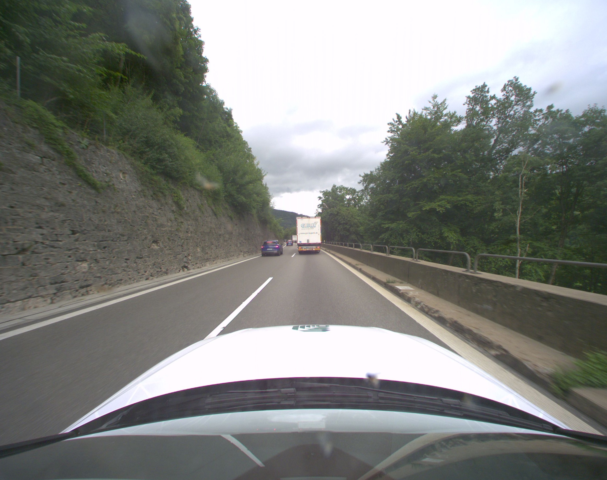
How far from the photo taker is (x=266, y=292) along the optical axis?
22.1ft

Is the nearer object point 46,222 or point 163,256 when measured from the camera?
point 46,222

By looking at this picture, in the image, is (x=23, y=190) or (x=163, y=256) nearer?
(x=23, y=190)

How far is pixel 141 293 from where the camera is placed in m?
6.84

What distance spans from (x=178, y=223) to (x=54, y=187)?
5.51m

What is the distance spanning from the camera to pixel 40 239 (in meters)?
5.54

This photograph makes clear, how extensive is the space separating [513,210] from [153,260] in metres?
31.9

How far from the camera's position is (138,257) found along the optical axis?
8476 mm

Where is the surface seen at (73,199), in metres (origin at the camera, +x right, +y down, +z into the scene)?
(-6.82, -1.12, 6.61)

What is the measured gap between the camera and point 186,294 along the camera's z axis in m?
6.51

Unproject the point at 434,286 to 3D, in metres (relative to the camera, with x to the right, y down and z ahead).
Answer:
(3.14, 1.17, 5.61)

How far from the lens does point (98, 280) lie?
22.0 feet

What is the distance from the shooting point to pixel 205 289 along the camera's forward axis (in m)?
7.21

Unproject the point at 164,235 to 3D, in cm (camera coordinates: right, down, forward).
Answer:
(-657, -14, 1044)

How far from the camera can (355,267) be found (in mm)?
11701

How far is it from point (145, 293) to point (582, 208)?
39250mm

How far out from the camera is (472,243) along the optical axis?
949 inches

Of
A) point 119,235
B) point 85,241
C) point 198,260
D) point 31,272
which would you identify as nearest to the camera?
point 31,272

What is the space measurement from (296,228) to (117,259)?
1632 cm

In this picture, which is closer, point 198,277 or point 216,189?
point 198,277

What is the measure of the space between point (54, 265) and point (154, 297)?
2424 mm

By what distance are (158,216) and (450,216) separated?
35095 millimetres

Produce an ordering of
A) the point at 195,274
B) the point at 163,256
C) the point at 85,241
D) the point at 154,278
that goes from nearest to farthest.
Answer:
the point at 85,241, the point at 154,278, the point at 163,256, the point at 195,274
